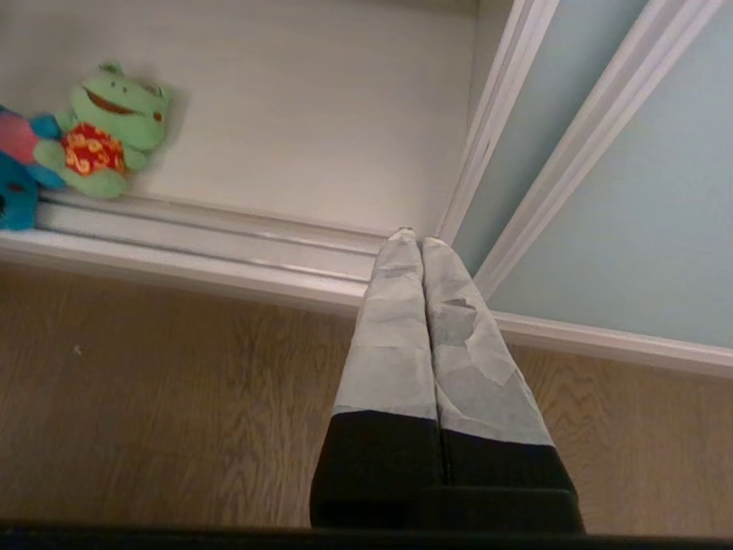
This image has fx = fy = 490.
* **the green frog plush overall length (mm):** 173
